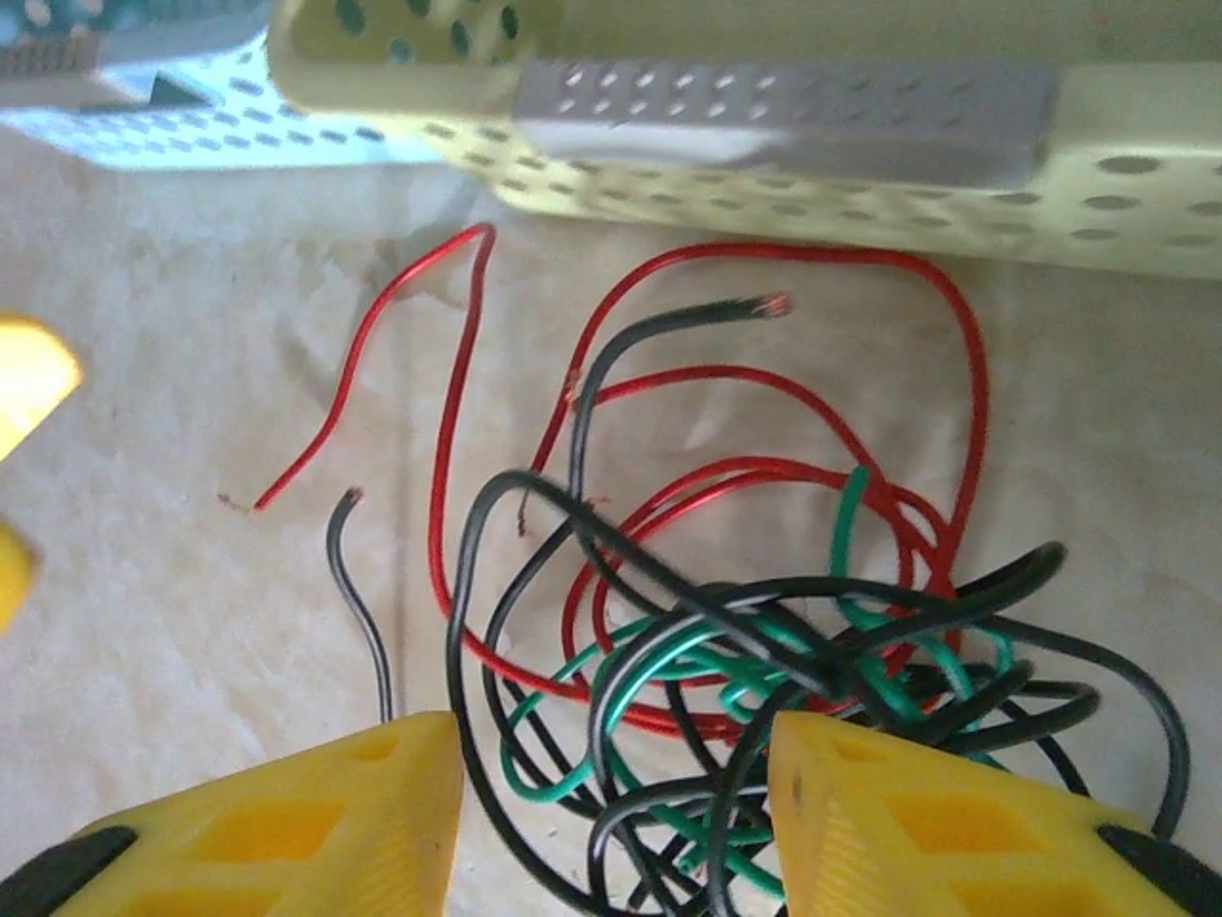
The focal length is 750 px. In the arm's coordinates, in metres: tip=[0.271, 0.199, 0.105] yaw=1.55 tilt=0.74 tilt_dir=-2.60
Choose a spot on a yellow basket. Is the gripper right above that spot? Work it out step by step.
Yellow basket: pixel (1121, 195)
Spot straight below the gripper: (745, 690)
Offset right in the picture ~ 0.068 m
Offset up in the picture ~ 0.082 m
Picture right, in the arm's axes = (cos(yaw), sin(yaw)) = (cos(1.55), sin(1.55)) = (0.021, 1.000)
Picture up, in the arm's axes = (-sin(yaw), cos(yaw)) = (-1.000, 0.021)
Move = offset right * picture right + offset up * picture up = 0.068 * (0.021, 1.000) + 0.082 * (-1.000, 0.021) = (-0.081, 0.070) m
Goal = tip + move = (0.271, 0.199) + (-0.081, 0.070) = (0.190, 0.269) m
Length of the move = sqrt((-0.081)**2 + 0.070**2) = 0.107 m
Lined up (within 0.02 m)? 0.107 >= 0.02, so no
